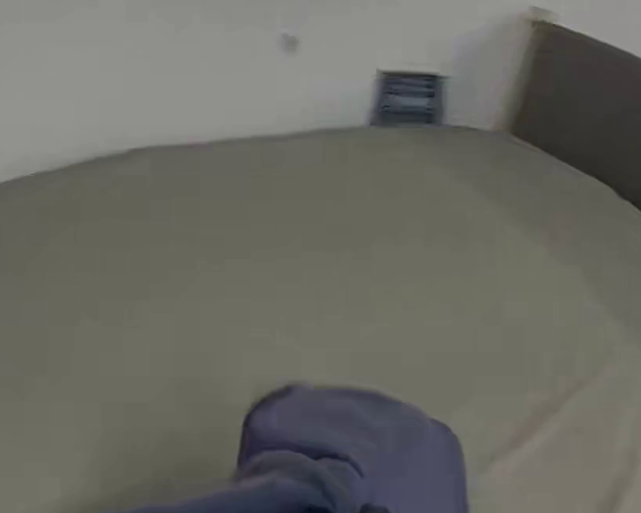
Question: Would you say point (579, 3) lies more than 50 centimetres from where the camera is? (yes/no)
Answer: Yes.

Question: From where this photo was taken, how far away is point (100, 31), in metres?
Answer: Approx. 0.713 metres.

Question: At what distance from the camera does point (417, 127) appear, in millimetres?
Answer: Approx. 1023 millimetres.

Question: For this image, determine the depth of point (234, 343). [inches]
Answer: Approx. 17.3 inches.

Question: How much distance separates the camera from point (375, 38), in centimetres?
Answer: Approx. 93.0 centimetres.

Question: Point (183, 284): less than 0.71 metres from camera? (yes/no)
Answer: Yes.

